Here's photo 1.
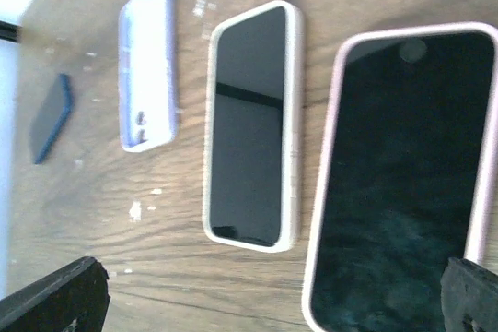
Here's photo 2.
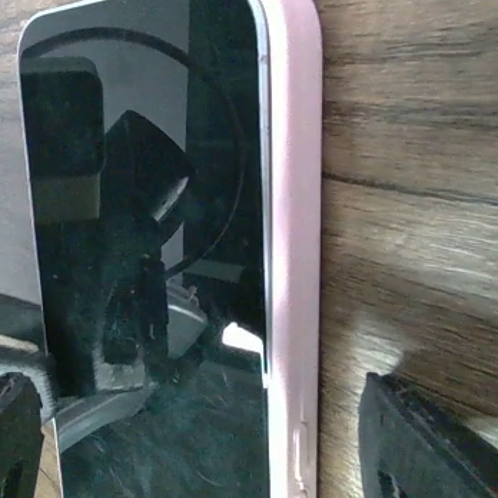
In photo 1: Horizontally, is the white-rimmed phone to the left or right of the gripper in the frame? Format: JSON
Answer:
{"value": "right"}
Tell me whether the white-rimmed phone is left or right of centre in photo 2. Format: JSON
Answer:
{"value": "left"}
